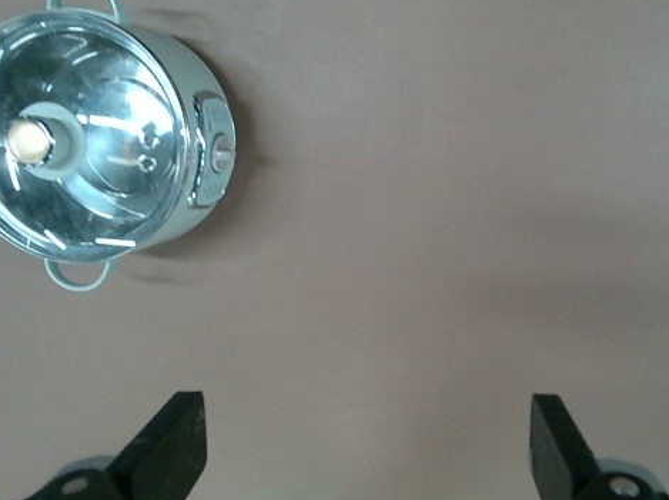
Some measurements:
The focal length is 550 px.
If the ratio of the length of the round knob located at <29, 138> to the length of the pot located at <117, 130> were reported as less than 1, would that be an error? No
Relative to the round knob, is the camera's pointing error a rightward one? Yes
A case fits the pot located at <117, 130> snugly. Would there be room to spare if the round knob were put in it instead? Yes
